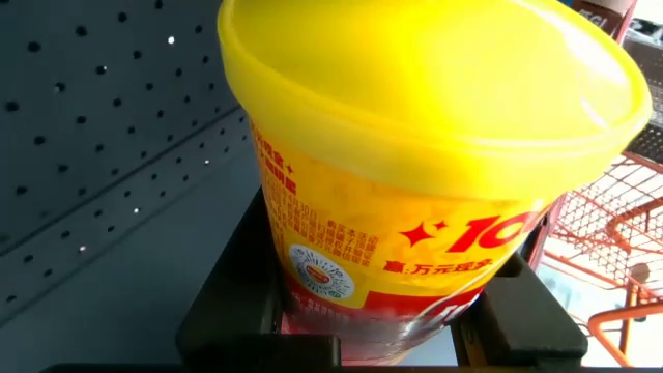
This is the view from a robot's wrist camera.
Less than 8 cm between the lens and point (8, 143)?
nope

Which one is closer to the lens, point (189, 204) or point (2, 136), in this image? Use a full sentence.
Of point (189, 204) and point (2, 136), the shallower in depth is point (2, 136).

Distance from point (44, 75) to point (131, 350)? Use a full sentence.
The distance of point (131, 350) from point (44, 75) is about 18.3 cm.

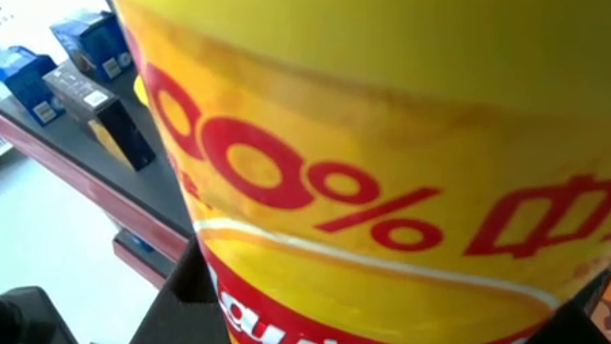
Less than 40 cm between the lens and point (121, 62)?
nope

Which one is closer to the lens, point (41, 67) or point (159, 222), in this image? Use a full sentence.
Of point (41, 67) and point (159, 222), the shallower in depth is point (159, 222).

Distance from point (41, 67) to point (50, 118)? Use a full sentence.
The distance of point (50, 118) from point (41, 67) is about 6.9 cm.

